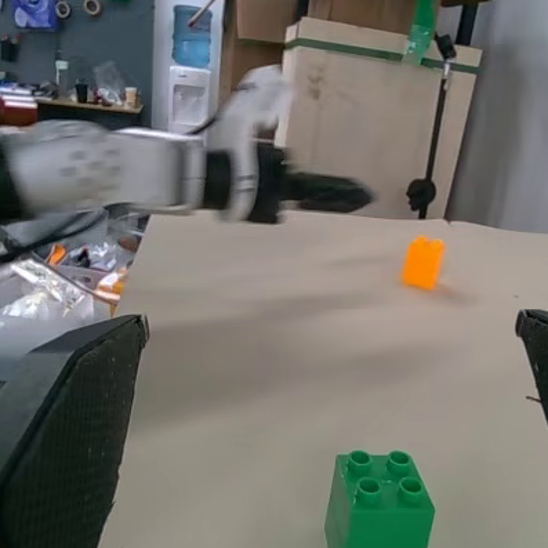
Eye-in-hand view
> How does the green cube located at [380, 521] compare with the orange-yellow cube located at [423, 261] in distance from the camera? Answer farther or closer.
Closer.
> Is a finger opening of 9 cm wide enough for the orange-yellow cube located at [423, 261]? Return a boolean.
True
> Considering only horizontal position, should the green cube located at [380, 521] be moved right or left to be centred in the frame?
Left.
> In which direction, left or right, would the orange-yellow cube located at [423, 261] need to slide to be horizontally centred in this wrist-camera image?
Left.
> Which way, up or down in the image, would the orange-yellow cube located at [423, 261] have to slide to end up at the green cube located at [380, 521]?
Down.
